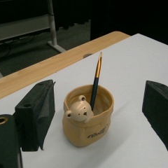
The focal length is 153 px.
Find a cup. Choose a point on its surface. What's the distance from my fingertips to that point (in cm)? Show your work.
Where the fingertips would meet: at (97, 94), depth ≈ 11.4 cm
Cup: at (87, 122), depth ≈ 21.4 cm
Ahead = object depth − fingertip depth = 21.4 − 11.4 = 10.0 cm
Right of the fingertips ≈ -0.4 cm
Down from the fingertips ≈ 4.7 cm
Total distance = √(ahead² + right² + down²) = √(10.0² + (-0.4)² + 4.7²) = 11.1 cm
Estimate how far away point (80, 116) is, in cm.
19.3
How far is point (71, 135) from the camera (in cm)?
24.3
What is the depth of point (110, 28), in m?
1.135
